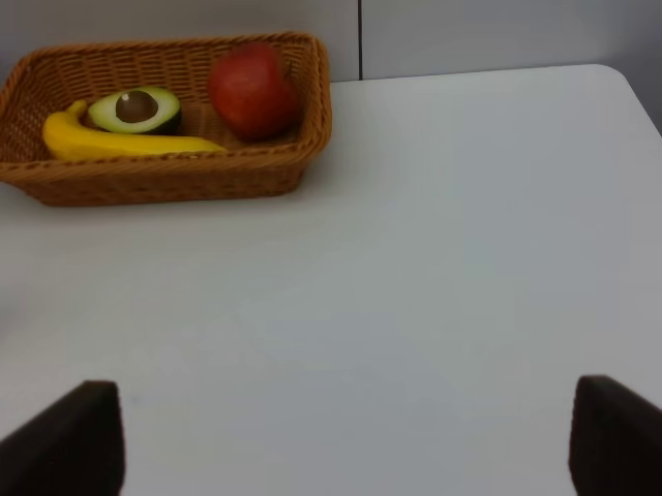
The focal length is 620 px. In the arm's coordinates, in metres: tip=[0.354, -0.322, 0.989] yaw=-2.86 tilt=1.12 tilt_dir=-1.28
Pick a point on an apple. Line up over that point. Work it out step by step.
Apple: at (253, 92)
Going straight down, the gripper lands: below the picture
Offset right in the picture ≈ -0.072 m
Offset up in the picture ≈ 0.399 m
Picture right, in the arm's axes = (cos(yaw), sin(yaw)) = (cos(-2.86), sin(-2.86)) = (-0.961, -0.278)
Picture up, in the arm's axes = (-sin(yaw), cos(yaw)) = (0.278, -0.961)
Move = offset right · picture right + offset up · picture up = -0.072 · (-0.961, -0.278) + 0.399 · (0.278, -0.961) = (0.180, -0.363) m
New position = tip + move = (0.354, -0.322) + (0.180, -0.363) = (0.534, -0.685) m
Distance to move = √(0.180² + (-0.363)²) = 0.405 m
Lined up already (within 0.02 m)? 0.405 ≥ 0.02, so no
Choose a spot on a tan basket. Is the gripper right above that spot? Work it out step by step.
Tan basket: at (156, 181)
Going straight down, the gripper lands: below the picture
Offset right in the picture ≈ -0.149 m
Offset up in the picture ≈ 0.325 m
Picture right, in the arm's axes = (cos(yaw), sin(yaw)) = (cos(-2.86), sin(-2.86)) = (-0.961, -0.278)
Picture up, in the arm's axes = (-sin(yaw), cos(yaw)) = (0.278, -0.961)
Move = offset right · picture right + offset up · picture up = -0.149 · (-0.961, -0.278) + 0.325 · (0.278, -0.961) = (0.234, -0.271) m
New position = tip + move = (0.354, -0.322) + (0.234, -0.271) = (0.588, -0.593) m
Distance to move = √(0.234² + (-0.271)²) = 0.358 m
Lined up (within 0.02 m)? 0.358 ≥ 0.02, so no
